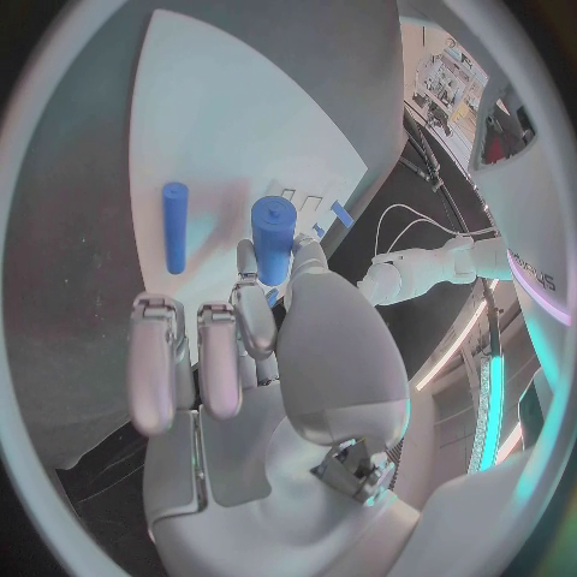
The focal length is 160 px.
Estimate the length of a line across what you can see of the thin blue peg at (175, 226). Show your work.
Real span ≈ 4.9 cm
Endpoints: (175, 182), (175, 274)
Span in pixels = 274 − 182 = 92 px
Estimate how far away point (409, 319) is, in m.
0.811
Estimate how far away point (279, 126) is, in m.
0.094
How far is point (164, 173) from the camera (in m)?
0.063
